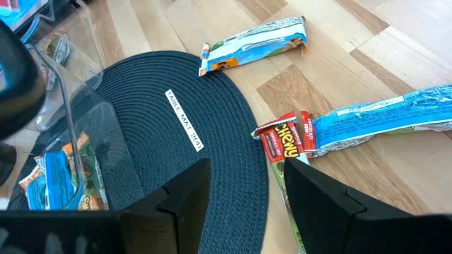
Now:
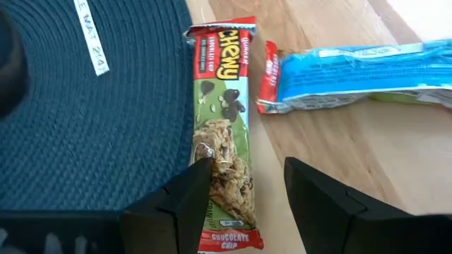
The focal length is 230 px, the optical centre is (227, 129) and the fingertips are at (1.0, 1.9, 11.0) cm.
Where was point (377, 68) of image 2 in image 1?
[376, 118]
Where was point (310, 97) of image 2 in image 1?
[337, 142]
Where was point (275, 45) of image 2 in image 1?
[307, 112]
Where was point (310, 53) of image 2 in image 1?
[331, 113]
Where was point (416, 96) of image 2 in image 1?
[411, 128]
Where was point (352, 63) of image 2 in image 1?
[359, 117]
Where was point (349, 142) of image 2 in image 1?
[375, 167]
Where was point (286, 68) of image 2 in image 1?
[317, 125]
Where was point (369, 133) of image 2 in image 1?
[387, 158]
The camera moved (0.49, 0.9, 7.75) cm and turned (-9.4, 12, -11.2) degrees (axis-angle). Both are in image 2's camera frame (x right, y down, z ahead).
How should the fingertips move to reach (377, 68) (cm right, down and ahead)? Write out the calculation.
Match in image 1: (376, 118)
Lens distortion: small
With the camera's turn undone = (376, 118) rotated by (9.4, -12, 11.2) degrees = (319, 105)
Disparity in x = 319 - 377 = -58 px
Pixels from centre = 319 - 227 = 92 px
Depth = (focal length × move right - pixels from centre × move ahead) / disparity = (230 × 0.49 - 92 × 7.75) / (-58) = (112.7 - 713) / (-58) = -600.3 / (-58) = 10.3 cm
Right of the camera = (x - centre x) × depth / focal length = (377 - 227) × 10.3 / 230 = 6.7 cm
Down from the camera = (y - centre y) × depth / focal length = (68 - 129) × 10.3 / 230 = -2.7 cm
From the fingertips = (right, down, depth) - fingertips = (6.7, -2.7, 10.3) - (1.0, 1.9, 11.0) = (5.7, -4.6, -0.7) cm
Between the fingers? no
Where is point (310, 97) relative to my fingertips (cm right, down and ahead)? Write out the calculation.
Match in image 1: (337, 142)
Lens distortion: small
With the camera's turn undone = (337, 142) rotated by (9.4, -12, 11.2) degrees = (282, 120)
Disparity in x = 282 - 310 = -28 px
Pixels from centre = 282 - 227 = 55 px
Depth = (focal length × move right - pixels from centre × move ahead) / disparity = (230 × 0.49 - 55 × 7.75) / (-28) = (112.7 - 426.25) / (-28) = -313.55 / (-28) = 11.2 cm
Right of the camera = (x - centre x) × depth / focal length = (310 - 227) × 11.2 / 230 = 4.0 cm
Down from the camera = (y - centre y) × depth / focal length = (97 - 129) × 11.2 / 230 = -1.6 cm
From the fingertips = (right, down, depth) - fingertips = (4.0, -1.6, 11.2) - (1.0, 1.9, 11.0) = (3.0, -3.5, 0.2) cm
Between the fingers? no
